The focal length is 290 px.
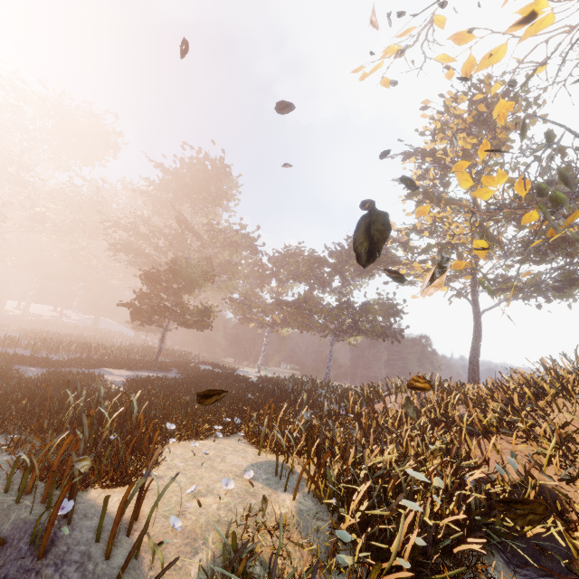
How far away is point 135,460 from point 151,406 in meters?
3.61

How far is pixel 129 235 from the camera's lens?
3155 cm

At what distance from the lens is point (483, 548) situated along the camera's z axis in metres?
6.43

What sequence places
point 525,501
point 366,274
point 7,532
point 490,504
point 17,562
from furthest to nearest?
point 366,274 → point 490,504 → point 7,532 → point 17,562 → point 525,501

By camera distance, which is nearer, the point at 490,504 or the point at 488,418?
the point at 490,504

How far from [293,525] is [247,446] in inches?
131

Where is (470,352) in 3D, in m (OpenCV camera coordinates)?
(18.14, 6.29, 28.95)

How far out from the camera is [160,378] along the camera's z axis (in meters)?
16.3

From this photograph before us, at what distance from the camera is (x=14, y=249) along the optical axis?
180 feet

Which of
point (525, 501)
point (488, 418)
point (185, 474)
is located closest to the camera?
point (525, 501)

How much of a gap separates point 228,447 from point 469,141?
34.0 m

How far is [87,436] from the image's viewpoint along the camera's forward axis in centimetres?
545

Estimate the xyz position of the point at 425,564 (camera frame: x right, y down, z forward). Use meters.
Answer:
(2.43, 4.90, 5.16)

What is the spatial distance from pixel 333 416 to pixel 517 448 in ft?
21.2

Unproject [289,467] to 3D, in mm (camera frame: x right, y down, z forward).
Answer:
(-12, 4591, 7477)

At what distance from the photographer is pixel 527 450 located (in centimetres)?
857

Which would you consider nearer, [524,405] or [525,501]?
[525,501]

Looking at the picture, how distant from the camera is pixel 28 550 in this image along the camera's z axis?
3.70 m

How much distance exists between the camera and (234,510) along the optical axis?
207 inches

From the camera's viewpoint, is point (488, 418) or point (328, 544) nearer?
point (328, 544)

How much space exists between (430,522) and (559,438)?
17.7 feet

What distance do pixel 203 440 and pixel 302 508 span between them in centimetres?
384

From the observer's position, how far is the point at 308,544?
17.0 ft
